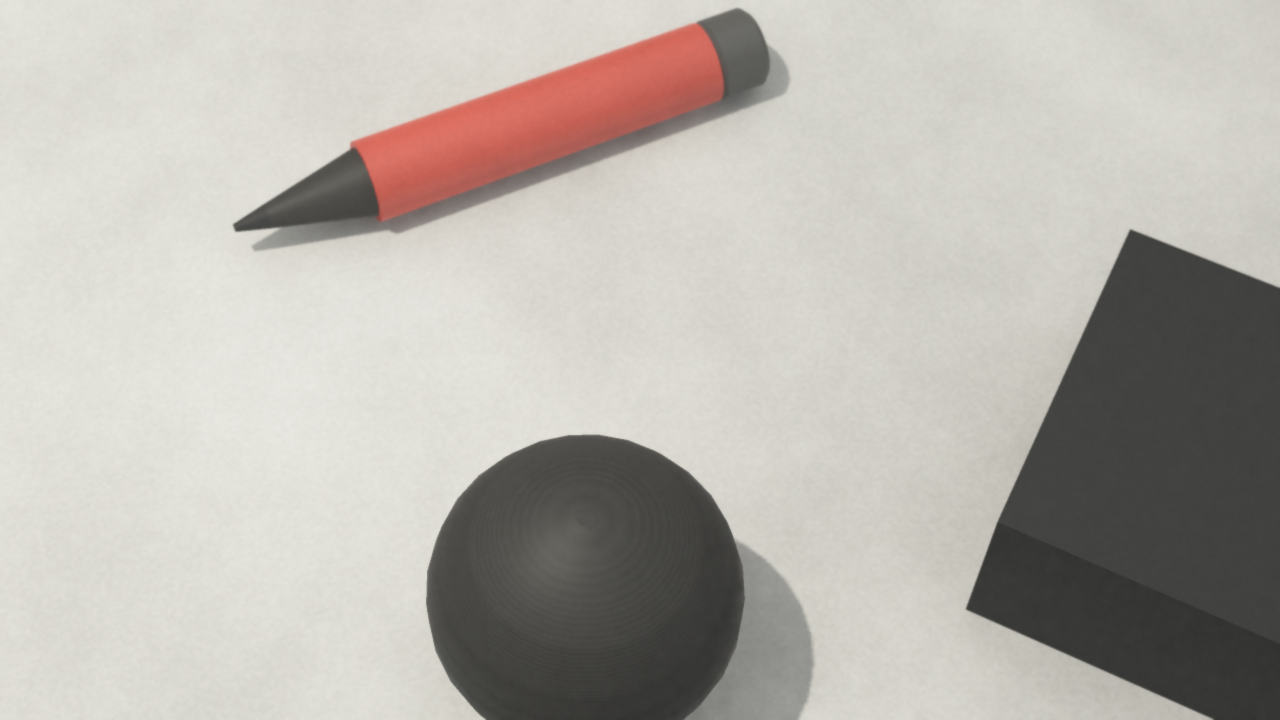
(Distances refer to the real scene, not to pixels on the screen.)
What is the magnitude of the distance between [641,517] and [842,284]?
7.8 cm

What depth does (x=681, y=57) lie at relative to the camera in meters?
0.315

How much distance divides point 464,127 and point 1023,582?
0.349 ft

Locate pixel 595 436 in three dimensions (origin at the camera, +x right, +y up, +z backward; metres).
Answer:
(-0.006, -0.010, -0.256)

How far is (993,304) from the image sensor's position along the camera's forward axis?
1.008ft

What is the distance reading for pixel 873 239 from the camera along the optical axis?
0.313 metres

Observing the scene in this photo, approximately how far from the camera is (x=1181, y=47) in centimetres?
33.5

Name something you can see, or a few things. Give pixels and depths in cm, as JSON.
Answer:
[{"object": "ball", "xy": [585, 586], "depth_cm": 23.9}]

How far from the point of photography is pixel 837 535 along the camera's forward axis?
286mm

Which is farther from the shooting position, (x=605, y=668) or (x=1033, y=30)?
(x=1033, y=30)

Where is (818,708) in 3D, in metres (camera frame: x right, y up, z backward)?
(0.024, -0.046, -0.272)

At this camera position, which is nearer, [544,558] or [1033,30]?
[544,558]

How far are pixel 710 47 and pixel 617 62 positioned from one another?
15 millimetres

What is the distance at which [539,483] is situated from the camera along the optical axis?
246 millimetres

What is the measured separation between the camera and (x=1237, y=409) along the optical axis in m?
0.268

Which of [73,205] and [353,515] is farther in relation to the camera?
[73,205]

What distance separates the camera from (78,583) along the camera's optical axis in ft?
0.917

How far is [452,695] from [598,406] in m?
0.048
